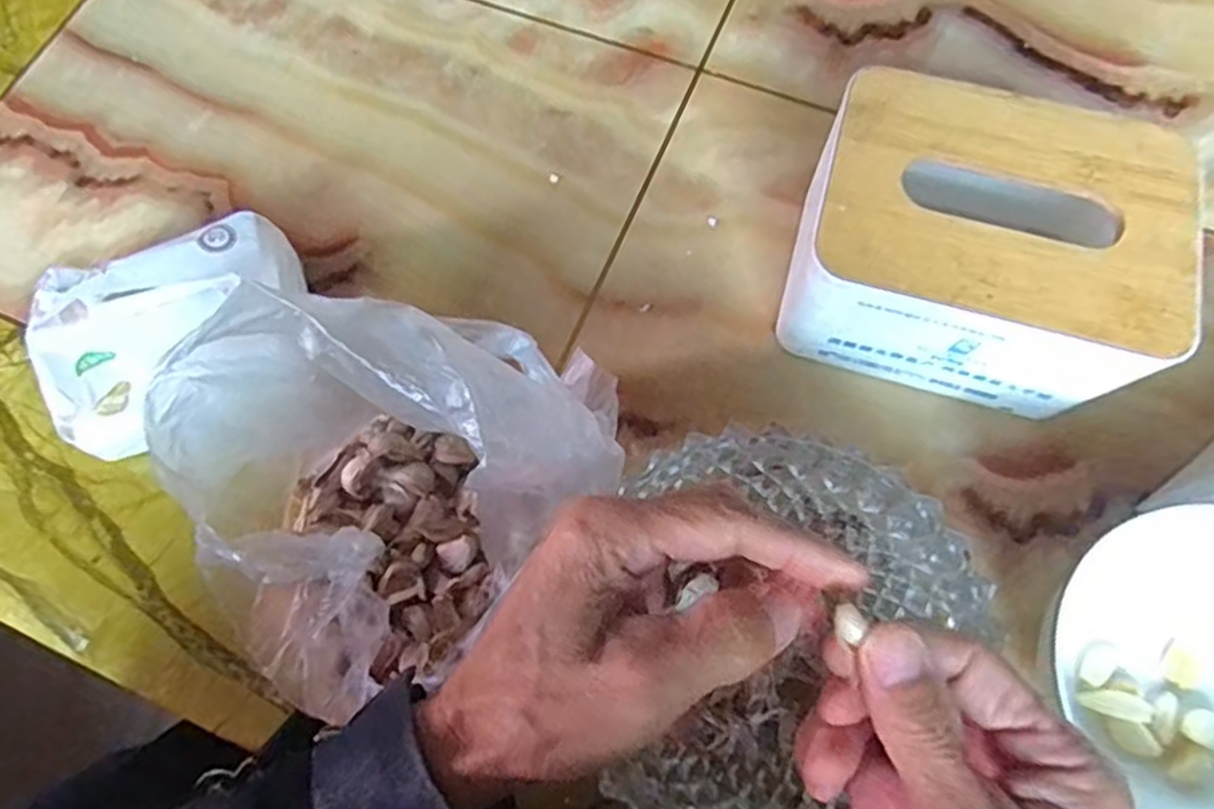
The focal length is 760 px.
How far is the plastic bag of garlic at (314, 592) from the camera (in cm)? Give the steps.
Endpoints: (253, 667), (587, 357)
True size ≈ 17.9 cm
Size in the image = √((587 - 253)² + (667 - 357)²) = 456 px
Distance = focal length × true size / size in the image = 760 × 17.9 / 456 = 29.8 cm
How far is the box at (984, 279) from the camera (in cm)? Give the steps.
Endpoints: (803, 207), (1201, 296)
True size ≈ 20.1 cm
Size in the image = √((1201 - 803)² + (296 - 207)²) = 408 px
Distance = focal length × true size / size in the image = 760 × 20.1 / 408 = 37.4 cm
